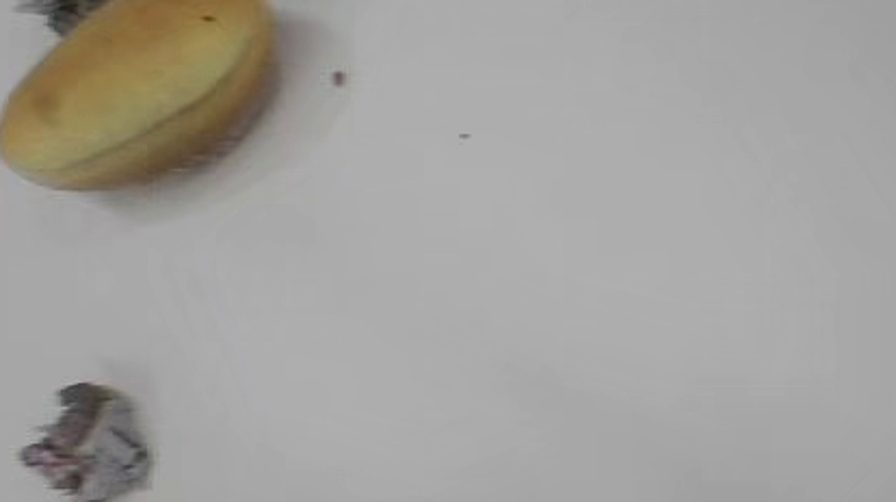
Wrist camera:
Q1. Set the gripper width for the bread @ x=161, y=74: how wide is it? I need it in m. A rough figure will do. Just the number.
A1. 0.06

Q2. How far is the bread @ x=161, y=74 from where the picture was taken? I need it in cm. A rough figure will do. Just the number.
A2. 38

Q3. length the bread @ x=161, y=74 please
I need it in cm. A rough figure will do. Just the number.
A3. 11

